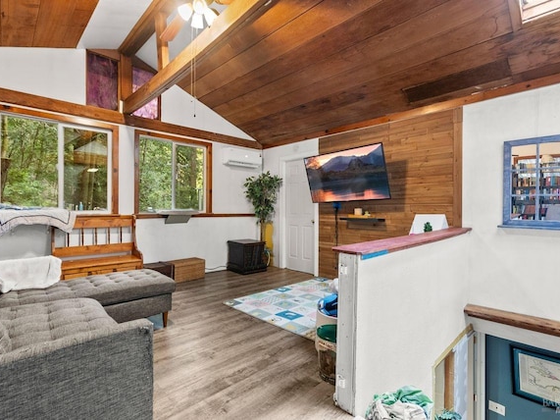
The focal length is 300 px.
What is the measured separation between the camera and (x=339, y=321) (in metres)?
1.79

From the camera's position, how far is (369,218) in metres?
4.33

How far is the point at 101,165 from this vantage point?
163 inches

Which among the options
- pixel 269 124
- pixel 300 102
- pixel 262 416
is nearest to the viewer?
pixel 262 416

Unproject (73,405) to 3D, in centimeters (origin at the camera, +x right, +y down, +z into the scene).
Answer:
(-83, 78, 115)

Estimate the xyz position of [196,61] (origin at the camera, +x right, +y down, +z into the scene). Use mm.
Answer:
(-800, -1420, 2791)

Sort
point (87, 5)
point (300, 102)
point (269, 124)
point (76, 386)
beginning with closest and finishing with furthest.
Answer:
1. point (76, 386)
2. point (87, 5)
3. point (300, 102)
4. point (269, 124)

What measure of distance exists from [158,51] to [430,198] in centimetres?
376

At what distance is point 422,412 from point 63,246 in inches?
165

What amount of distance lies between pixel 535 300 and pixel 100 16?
5582mm

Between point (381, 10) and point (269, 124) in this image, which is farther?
point (269, 124)

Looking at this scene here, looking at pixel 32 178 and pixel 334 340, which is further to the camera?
pixel 32 178

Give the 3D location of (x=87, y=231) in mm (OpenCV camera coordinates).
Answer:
(-2627, 287, 3927)

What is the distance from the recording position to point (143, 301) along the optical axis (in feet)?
8.61

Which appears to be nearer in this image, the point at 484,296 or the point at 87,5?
the point at 87,5

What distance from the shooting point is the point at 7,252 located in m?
3.36

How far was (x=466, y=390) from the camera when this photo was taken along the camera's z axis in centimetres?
370

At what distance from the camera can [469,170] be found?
3531 mm

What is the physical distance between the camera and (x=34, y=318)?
1750 millimetres

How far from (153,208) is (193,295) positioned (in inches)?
66.8

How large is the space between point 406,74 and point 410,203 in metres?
1.61

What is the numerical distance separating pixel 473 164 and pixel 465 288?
1.43 meters

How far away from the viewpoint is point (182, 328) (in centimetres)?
282
